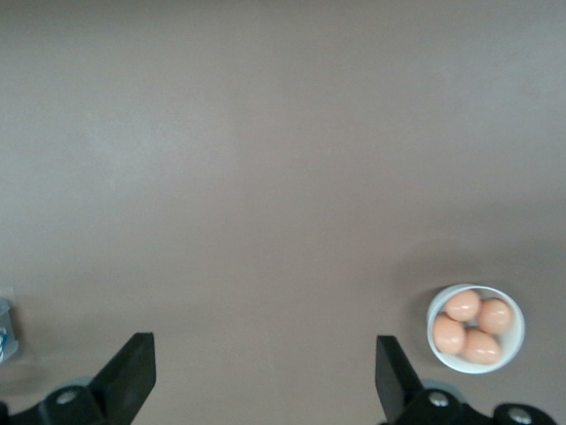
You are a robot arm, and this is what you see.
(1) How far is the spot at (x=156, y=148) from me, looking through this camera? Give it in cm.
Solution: About 52.9 cm.
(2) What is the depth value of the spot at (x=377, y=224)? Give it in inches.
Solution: About 20.2 in.
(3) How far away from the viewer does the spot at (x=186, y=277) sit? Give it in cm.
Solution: About 55.2 cm.
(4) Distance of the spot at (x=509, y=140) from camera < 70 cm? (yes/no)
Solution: Yes.
